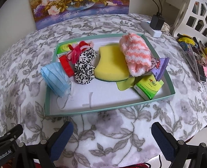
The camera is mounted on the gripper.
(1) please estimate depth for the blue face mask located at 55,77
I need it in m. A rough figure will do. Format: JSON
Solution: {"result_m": 0.19}
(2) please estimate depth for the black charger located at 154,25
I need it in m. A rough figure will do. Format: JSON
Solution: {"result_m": 0.30}
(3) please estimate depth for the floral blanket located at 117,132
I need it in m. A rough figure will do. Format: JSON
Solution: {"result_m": 0.17}
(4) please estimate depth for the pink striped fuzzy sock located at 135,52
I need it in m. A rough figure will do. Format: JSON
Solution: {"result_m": 0.16}
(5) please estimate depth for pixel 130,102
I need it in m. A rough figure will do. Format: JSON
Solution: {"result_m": 0.20}
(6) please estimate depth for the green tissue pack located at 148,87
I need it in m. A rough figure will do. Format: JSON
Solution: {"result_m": 0.18}
